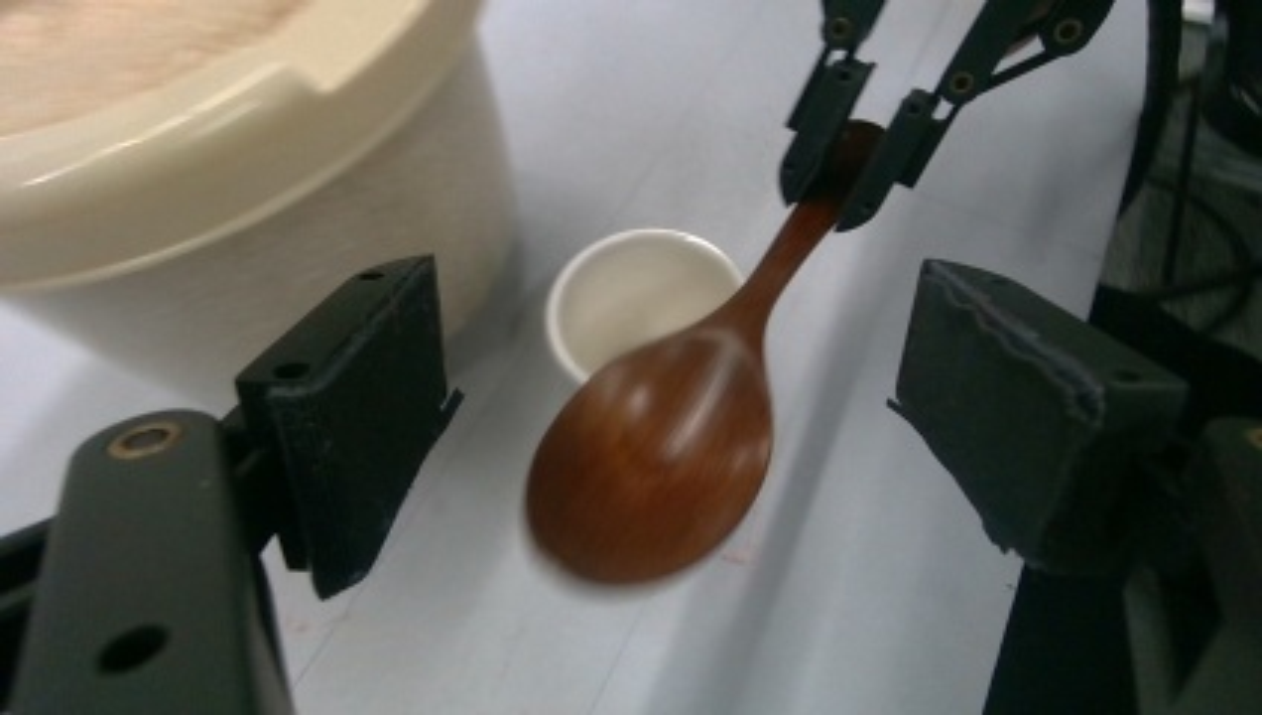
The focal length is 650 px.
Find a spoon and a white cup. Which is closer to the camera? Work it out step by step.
Spoon: pixel (656, 448), depth ≈ 13.2 cm
White cup: pixel (650, 278), depth ≈ 22.4 cm
Depths: 13.2 < 22.4
Closer to the camera: spoon
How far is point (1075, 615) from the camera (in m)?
0.22
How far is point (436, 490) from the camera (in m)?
0.25
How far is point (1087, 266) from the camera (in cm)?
27.4
